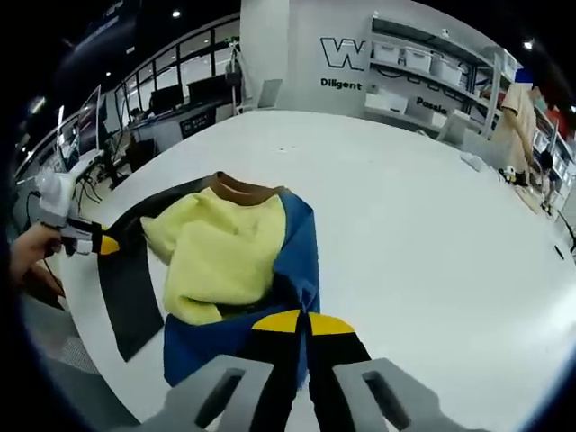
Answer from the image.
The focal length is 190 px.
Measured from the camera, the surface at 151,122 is 59.2 inches away.
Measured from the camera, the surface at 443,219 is 11.0 inches away.
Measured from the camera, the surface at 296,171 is 14.9 inches away.
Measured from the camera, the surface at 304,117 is 30.9 inches away.
